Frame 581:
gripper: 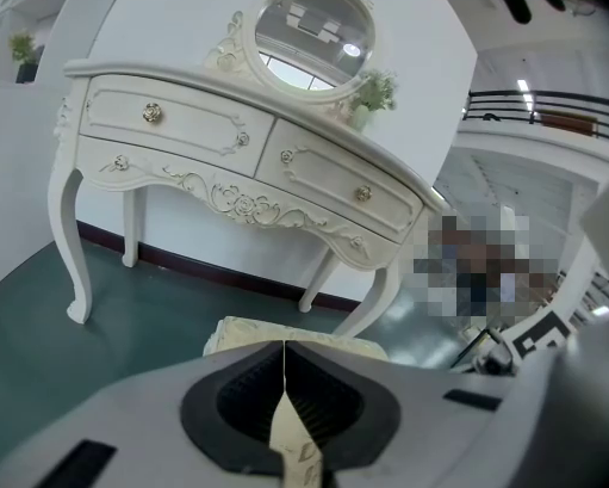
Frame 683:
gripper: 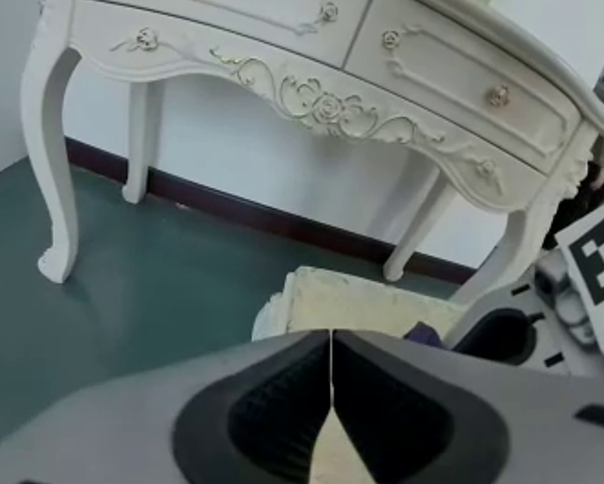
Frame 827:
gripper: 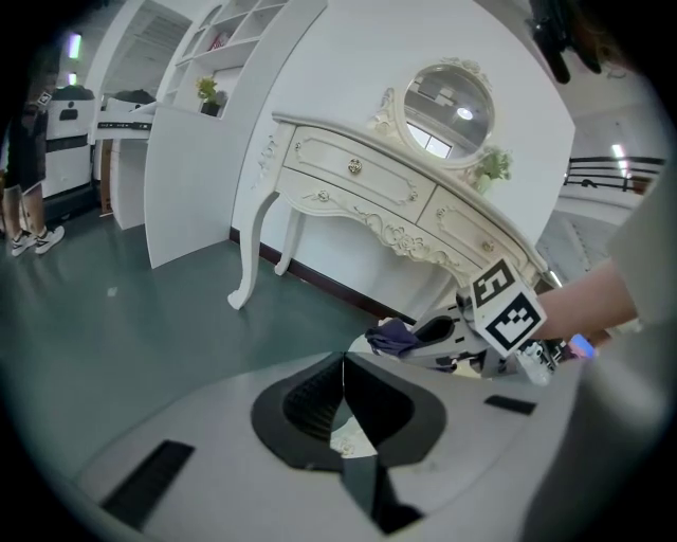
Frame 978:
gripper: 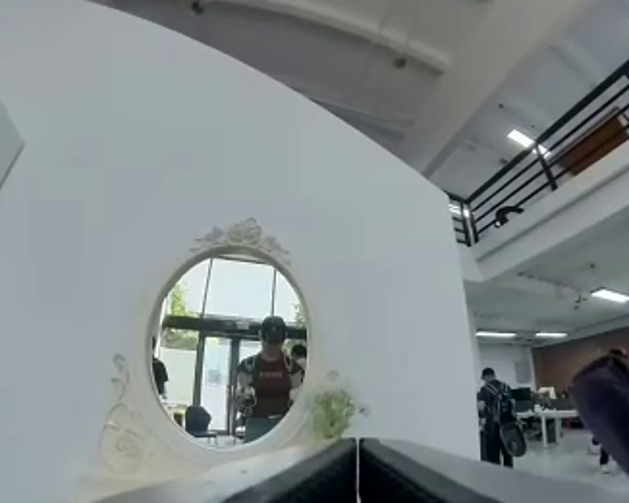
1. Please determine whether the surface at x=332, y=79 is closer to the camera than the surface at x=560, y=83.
no
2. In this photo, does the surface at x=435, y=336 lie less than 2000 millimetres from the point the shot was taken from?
yes
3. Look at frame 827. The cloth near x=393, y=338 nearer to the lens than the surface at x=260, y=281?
yes
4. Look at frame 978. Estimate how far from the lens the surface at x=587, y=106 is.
~2291 millimetres
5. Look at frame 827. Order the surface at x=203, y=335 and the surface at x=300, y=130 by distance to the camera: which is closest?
the surface at x=300, y=130
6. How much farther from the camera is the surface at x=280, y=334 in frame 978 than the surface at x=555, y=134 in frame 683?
575 millimetres
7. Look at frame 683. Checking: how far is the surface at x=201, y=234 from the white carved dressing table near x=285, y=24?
~723 millimetres
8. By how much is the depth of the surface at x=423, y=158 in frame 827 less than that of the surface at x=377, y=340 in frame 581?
849 millimetres
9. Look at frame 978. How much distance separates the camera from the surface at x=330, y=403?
~680 millimetres
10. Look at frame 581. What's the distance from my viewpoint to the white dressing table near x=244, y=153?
~293 millimetres
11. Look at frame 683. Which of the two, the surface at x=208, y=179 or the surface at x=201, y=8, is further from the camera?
the surface at x=208, y=179
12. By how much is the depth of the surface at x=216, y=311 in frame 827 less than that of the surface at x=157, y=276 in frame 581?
107 millimetres
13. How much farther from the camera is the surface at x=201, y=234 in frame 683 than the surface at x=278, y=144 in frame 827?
519 millimetres
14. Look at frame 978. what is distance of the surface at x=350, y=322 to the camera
~914 millimetres
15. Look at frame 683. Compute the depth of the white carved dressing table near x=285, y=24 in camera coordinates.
~267 millimetres
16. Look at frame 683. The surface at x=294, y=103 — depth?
~324 millimetres
